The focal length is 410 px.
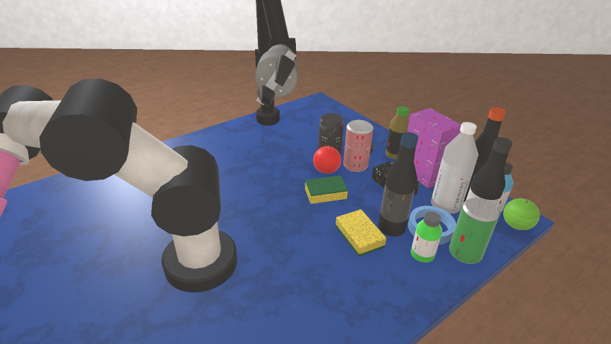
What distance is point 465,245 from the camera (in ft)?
2.578

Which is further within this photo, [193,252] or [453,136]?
[453,136]

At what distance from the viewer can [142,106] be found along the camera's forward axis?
2686mm

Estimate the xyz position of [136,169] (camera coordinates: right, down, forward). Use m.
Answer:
(-0.250, -0.004, 0.598)

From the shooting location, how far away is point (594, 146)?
240.0 cm

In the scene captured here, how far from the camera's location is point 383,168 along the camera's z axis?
100.8cm

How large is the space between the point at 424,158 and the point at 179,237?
600mm

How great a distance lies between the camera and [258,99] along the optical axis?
2.694 feet

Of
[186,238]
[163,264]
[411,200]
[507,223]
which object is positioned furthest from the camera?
[507,223]

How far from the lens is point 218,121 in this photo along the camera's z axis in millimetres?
2538

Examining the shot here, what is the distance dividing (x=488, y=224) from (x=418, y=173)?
0.295 meters

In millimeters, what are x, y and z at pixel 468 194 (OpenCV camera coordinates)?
(334, 47, 830)

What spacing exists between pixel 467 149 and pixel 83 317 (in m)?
0.789

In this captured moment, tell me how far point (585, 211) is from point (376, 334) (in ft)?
5.656

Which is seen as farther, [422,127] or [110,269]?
[422,127]

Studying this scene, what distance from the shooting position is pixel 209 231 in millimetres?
710

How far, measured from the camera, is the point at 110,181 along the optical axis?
100.3 centimetres
